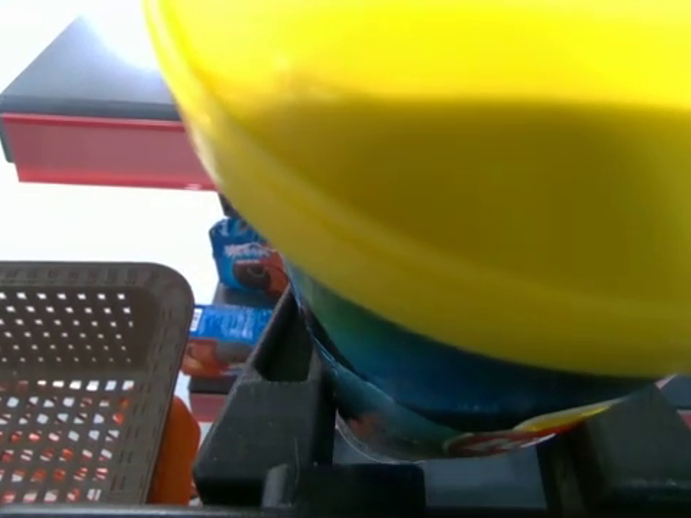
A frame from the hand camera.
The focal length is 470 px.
viewer distance to the spot at (138, 108): 27.3 centimetres.
dist the spot at (261, 314) to the spot at (89, 318): 27.4 centimetres.
the spot at (89, 318) z-depth: 28.7 centimetres.
